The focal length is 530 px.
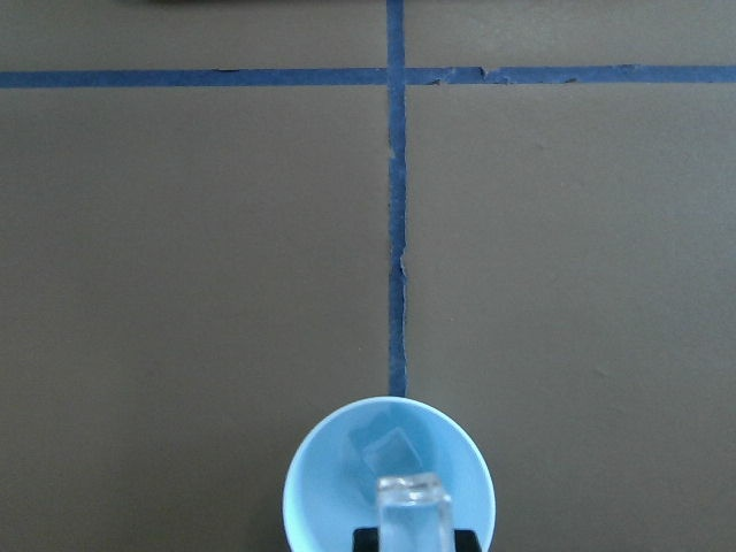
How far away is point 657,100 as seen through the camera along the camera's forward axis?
293 millimetres

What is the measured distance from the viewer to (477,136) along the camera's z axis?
292mm

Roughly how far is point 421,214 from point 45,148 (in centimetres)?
21.1

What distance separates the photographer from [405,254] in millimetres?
286

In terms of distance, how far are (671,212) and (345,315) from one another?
184 millimetres

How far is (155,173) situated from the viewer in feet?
0.957

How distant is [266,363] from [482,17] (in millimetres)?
226

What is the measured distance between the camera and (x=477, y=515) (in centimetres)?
20.4

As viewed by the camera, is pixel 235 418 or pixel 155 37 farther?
pixel 155 37

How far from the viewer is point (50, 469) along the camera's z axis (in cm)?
27.6

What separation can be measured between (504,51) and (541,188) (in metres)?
0.080

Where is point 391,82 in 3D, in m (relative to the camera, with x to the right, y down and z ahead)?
(0.012, -0.107, 0.296)

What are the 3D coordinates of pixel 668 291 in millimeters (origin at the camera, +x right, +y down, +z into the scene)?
(159, 9, 283)

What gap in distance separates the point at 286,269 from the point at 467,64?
151 mm

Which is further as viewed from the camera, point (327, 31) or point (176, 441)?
point (327, 31)

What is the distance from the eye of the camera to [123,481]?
0.902ft

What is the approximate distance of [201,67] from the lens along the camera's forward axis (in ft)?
0.977

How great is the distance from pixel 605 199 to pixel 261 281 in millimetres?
191

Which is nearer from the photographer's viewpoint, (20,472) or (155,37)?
(20,472)

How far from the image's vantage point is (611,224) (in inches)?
11.28

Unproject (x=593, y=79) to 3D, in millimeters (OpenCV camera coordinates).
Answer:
(125, -108, 295)
